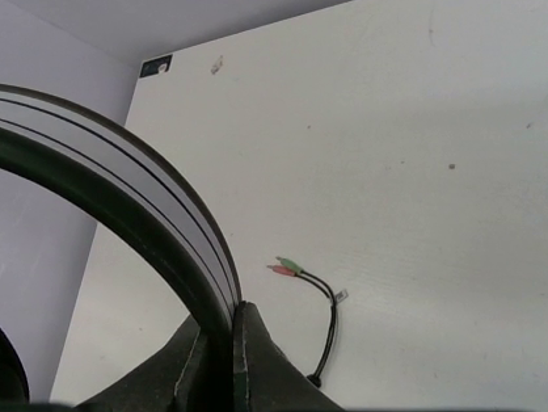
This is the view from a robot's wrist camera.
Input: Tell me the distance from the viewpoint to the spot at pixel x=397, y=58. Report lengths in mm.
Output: 599 mm.
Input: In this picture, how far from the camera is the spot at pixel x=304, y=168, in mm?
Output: 648 mm.
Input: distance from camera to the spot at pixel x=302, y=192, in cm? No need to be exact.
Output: 64 cm.
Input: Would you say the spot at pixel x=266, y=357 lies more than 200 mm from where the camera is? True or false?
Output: False.
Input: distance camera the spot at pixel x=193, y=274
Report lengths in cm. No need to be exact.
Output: 11 cm.
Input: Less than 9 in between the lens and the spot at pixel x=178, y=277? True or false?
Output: True.
